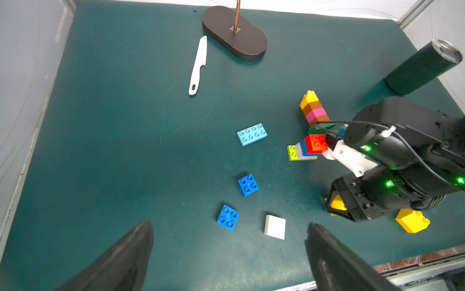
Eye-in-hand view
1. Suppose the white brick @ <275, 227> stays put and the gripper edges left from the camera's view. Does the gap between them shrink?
No.
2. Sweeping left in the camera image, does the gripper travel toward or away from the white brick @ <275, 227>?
Away from.
